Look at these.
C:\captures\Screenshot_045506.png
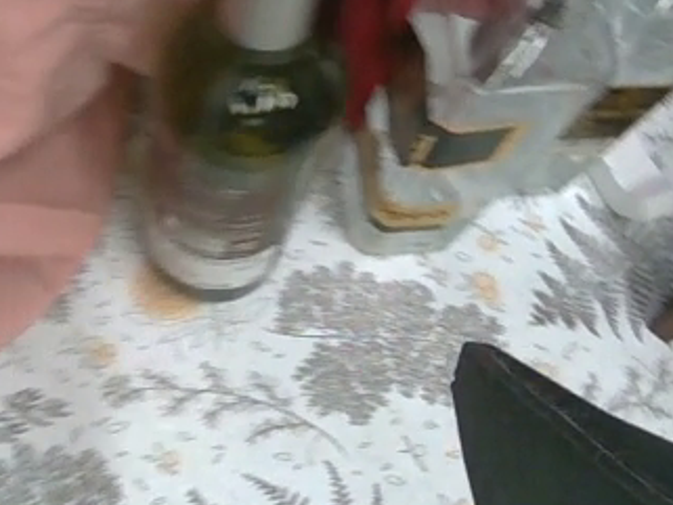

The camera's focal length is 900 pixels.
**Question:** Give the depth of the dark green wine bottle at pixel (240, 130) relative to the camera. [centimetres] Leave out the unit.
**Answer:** 31.5

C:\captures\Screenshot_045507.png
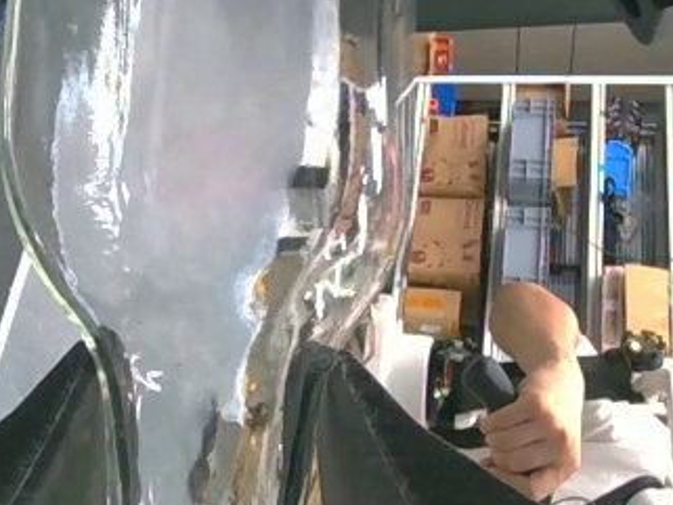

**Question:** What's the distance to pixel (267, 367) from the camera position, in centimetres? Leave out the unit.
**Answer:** 11.5

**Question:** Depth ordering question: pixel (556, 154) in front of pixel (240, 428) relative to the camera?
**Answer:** nope

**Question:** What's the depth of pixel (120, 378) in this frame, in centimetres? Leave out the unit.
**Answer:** 11.2

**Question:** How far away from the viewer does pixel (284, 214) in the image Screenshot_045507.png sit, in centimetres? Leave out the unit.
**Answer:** 11.4

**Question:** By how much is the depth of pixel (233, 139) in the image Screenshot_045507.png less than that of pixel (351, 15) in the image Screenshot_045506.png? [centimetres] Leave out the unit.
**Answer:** 29.2

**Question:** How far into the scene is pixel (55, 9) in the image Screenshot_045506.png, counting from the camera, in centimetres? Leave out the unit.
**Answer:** 33.1

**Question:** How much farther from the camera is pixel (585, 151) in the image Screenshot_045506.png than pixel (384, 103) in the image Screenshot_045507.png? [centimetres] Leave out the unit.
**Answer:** 37.5

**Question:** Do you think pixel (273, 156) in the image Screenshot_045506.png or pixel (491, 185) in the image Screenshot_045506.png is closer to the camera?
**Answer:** pixel (273, 156) in the image Screenshot_045506.png

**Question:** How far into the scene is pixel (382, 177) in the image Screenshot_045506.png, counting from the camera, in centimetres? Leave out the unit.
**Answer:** 44.1

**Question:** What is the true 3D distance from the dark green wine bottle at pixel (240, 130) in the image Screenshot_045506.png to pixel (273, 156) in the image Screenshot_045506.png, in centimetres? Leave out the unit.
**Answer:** 1.7

